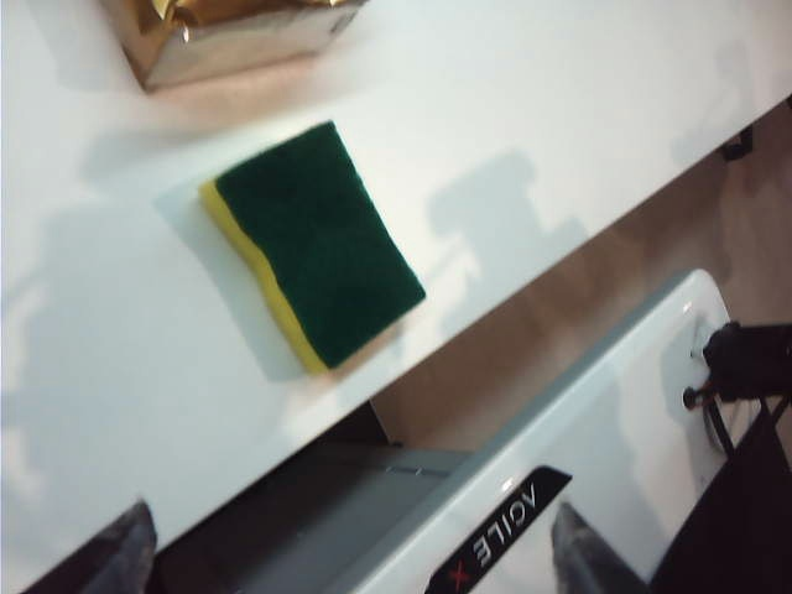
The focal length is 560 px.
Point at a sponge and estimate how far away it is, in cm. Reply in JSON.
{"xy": [314, 241], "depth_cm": 26.7}
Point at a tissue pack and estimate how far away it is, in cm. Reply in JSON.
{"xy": [229, 37], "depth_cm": 23.7}
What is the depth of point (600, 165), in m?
0.438
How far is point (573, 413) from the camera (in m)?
0.403
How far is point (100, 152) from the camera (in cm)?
24.5
